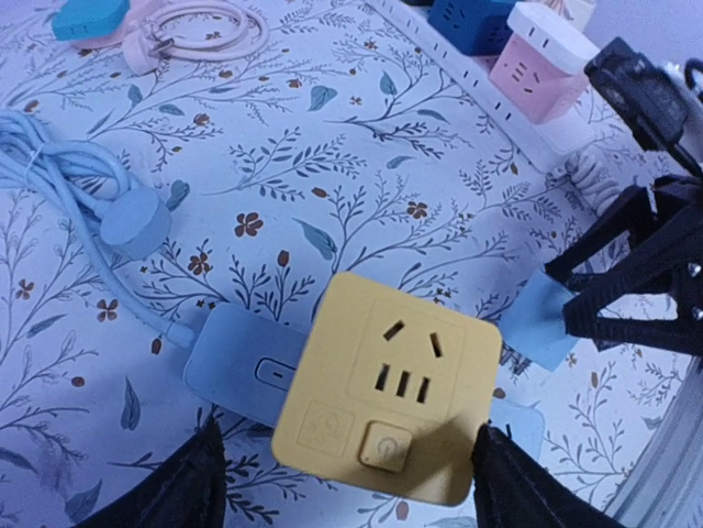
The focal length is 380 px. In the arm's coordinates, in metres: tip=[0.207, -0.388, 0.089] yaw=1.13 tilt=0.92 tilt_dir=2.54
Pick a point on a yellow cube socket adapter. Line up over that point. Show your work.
Yellow cube socket adapter: pixel (385, 385)
Spot straight below the gripper: (350, 449)
Offset right in the image ≈ 0.008 m
Offset up in the image ≈ 0.017 m
Image right, in the arm's axes = (cos(yaw), sin(yaw)) = (cos(1.13), sin(1.13)) = (0.427, 0.904)
Image up, in the arm's axes = (-sin(yaw), cos(yaw)) = (-0.904, 0.427)
Move = offset right × image right + offset up × image up = 0.008 × (0.427, 0.904) + 0.017 × (-0.904, 0.427) = (-0.012, 0.014) m
Goal = tip + move = (0.207, -0.388) + (-0.012, 0.014) = (0.195, -0.374) m
Length of the move = √((-0.012)² + 0.014²) = 0.018 m
Lined up before moving (within 0.02 m)? 0.018 < 0.02, so yes
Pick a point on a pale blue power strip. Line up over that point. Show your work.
Pale blue power strip: pixel (236, 369)
Spot straight below the gripper: (350, 449)
Offset right in the image ≈ -0.037 m
Offset up in the image ≈ 0.029 m
Image right, in the arm's axes = (cos(yaw), sin(yaw)) = (cos(1.13), sin(1.13)) = (0.427, 0.904)
Image up, in the arm's axes = (-sin(yaw), cos(yaw)) = (-0.904, 0.427)
Move = offset right × image right + offset up × image up = -0.037 × (0.427, 0.904) + 0.029 × (-0.904, 0.427) = (-0.042, -0.021) m
Goal = tip + move = (0.207, -0.388) + (-0.042, -0.021) = (0.165, -0.409) m
Length of the move = √((-0.042)² + (-0.021)²) = 0.047 m
Lined up before moving (within 0.02 m)? 0.047 ≥ 0.02, so no
